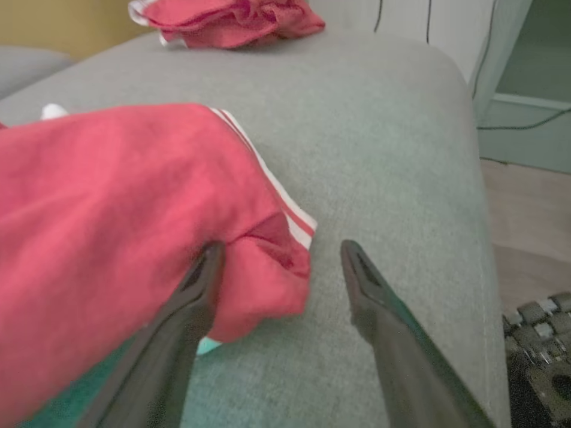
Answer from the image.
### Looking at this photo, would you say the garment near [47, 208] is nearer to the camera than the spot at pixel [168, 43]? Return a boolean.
true

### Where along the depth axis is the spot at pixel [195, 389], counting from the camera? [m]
About 0.094 meters.

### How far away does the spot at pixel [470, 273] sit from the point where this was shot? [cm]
It's 13.8 centimeters away.

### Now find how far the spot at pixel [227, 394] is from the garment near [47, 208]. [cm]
Roughly 8.3 centimeters.

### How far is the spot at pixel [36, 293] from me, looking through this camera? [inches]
The depth is 3.0 inches.

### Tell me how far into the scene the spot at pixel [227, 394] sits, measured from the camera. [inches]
Estimated at 3.7 inches.

